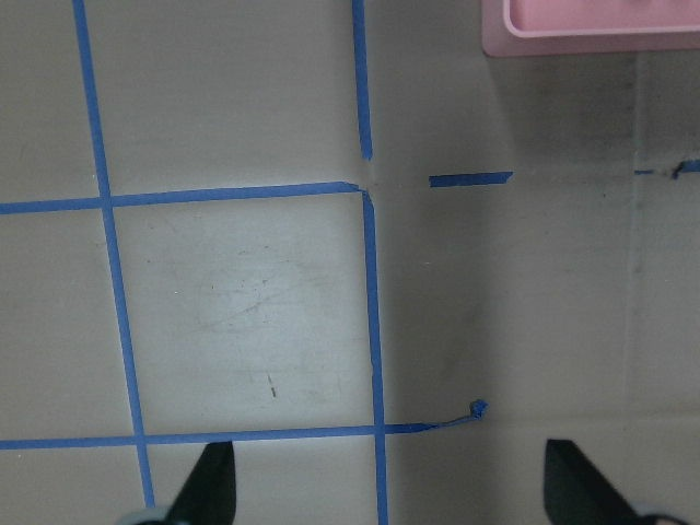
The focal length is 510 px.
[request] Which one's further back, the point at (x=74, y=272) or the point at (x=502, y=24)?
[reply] point at (x=74, y=272)
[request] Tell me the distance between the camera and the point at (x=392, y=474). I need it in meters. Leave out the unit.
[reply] 0.511
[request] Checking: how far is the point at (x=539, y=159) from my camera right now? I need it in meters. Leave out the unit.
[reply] 0.450
